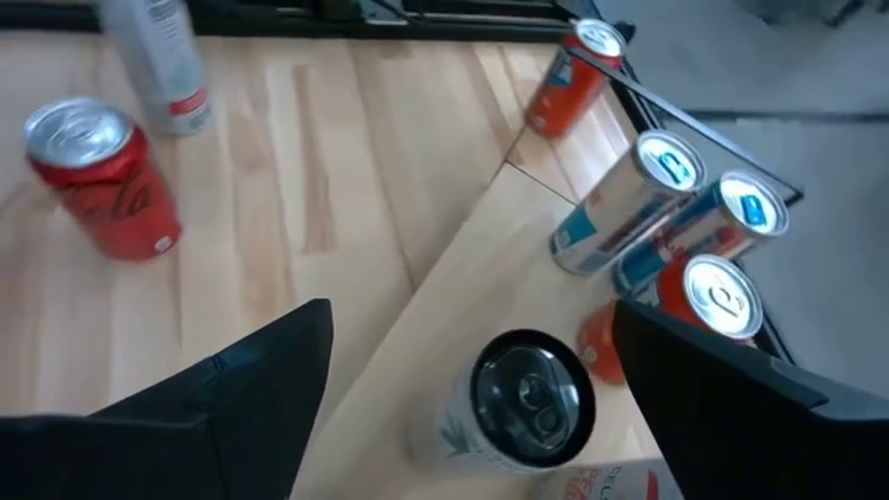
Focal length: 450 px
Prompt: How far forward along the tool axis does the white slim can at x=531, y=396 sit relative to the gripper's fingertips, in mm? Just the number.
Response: 53

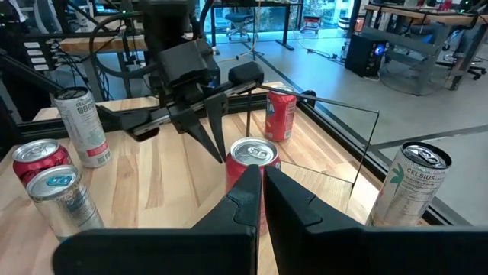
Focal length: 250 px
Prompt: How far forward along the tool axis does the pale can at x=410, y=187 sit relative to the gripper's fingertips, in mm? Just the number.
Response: 167

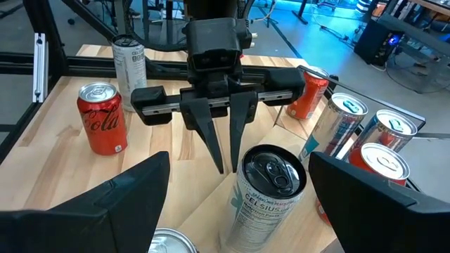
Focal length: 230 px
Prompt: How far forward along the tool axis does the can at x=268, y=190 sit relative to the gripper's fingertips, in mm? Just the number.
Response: 51

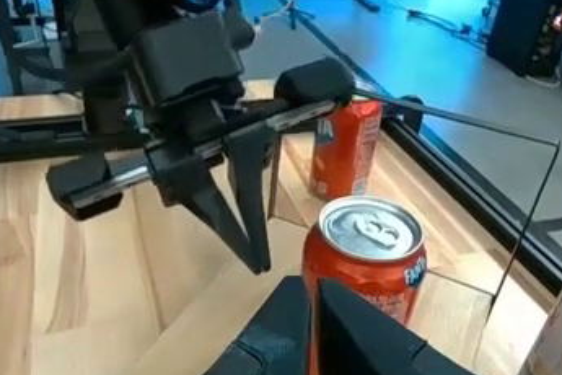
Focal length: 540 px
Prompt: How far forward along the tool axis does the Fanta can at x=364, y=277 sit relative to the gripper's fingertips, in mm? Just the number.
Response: 123

